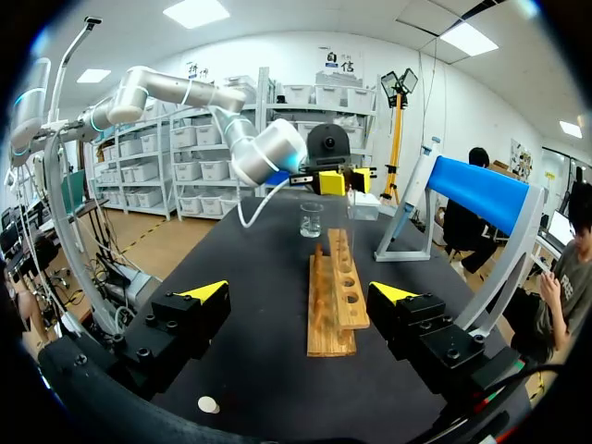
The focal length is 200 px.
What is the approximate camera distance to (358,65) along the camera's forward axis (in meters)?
1.851

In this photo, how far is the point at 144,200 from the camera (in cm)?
227.4

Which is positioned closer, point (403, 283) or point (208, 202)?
point (403, 283)

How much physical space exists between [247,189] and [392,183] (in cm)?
171.1

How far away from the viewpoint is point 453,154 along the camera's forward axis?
2.135 m

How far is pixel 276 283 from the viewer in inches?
14.43

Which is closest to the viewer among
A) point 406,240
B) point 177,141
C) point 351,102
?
point 406,240

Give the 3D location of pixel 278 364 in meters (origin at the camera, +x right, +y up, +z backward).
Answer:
(-0.028, -0.198, -0.205)

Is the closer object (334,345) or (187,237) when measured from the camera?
(334,345)

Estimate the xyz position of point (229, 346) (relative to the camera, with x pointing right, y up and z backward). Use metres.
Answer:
(-0.101, -0.188, -0.224)

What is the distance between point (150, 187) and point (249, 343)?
334.2 cm

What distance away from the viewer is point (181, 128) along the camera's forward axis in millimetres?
1740

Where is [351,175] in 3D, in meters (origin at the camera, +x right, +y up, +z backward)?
(0.060, 0.048, -0.219)

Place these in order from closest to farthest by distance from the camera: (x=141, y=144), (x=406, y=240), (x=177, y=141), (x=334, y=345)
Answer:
(x=334, y=345) → (x=406, y=240) → (x=177, y=141) → (x=141, y=144)

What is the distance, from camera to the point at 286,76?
198.6 centimetres

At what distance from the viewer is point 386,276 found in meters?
0.386

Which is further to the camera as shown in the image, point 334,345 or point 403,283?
point 403,283

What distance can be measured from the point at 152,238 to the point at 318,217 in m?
2.243

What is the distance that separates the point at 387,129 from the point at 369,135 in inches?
14.68

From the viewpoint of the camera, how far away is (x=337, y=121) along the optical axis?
1709 millimetres

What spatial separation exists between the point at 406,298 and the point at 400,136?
8.693 feet

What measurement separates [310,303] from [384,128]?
96.72 inches

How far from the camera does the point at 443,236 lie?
1475mm
